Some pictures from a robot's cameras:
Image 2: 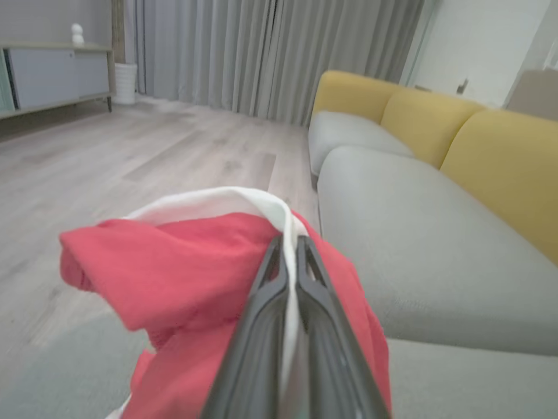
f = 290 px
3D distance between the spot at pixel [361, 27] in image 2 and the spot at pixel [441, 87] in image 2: 1.3 metres
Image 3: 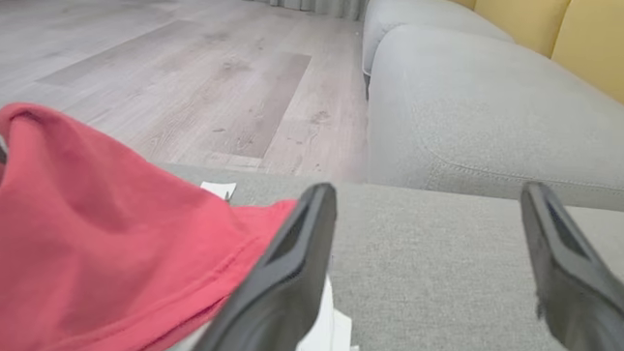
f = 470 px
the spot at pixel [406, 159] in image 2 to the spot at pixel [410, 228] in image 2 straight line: 0.8 metres
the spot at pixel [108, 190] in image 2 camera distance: 1.3 metres
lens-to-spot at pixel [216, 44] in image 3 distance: 2.3 metres
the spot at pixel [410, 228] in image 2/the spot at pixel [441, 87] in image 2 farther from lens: The spot at pixel [441, 87] in image 2
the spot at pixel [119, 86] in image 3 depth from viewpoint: 1.6 metres
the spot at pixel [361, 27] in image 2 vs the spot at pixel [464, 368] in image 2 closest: The spot at pixel [464, 368] in image 2
